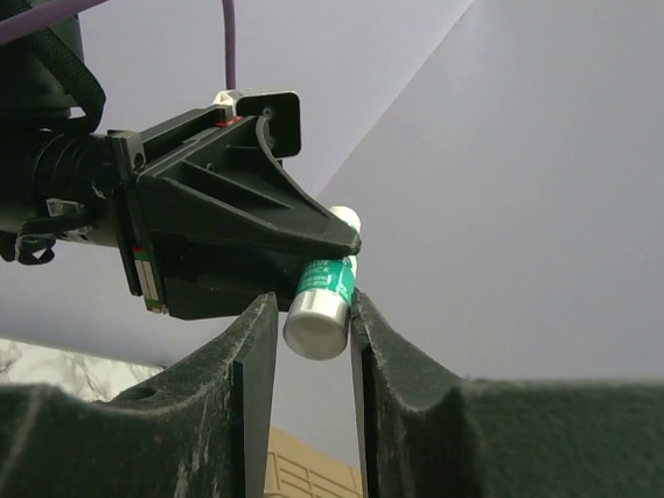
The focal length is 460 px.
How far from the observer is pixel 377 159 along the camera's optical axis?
0.858m

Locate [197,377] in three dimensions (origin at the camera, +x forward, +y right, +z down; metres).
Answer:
(0.082, -0.024, 0.023)

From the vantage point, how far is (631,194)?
57.9cm

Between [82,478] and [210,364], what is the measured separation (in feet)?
0.158

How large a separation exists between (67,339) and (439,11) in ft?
2.893

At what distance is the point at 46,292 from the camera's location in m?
0.722

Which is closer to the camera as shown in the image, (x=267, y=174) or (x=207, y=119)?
(x=267, y=174)

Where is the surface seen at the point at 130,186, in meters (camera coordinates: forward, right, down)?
(0.169, -0.075, -0.023)

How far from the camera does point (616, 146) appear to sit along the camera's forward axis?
608 millimetres

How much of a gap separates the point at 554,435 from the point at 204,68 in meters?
0.715

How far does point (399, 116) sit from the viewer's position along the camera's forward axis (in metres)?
0.861

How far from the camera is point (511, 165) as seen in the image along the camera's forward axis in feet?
2.269

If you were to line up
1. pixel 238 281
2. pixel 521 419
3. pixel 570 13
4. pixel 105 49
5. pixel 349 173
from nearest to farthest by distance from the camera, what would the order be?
pixel 521 419, pixel 238 281, pixel 105 49, pixel 570 13, pixel 349 173

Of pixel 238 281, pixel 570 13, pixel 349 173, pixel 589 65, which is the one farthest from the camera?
pixel 349 173

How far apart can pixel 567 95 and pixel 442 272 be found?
1.060 feet

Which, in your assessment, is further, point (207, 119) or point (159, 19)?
point (159, 19)

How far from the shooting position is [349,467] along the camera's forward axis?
1.972 feet

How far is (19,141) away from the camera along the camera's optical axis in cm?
21.7

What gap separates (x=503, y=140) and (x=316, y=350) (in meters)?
0.666

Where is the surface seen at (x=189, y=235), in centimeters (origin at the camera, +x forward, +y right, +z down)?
(17.1, -5.3, -0.5)

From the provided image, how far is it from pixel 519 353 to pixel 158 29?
0.640m

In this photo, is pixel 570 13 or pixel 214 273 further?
pixel 570 13

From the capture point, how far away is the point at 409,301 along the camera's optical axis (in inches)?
28.28
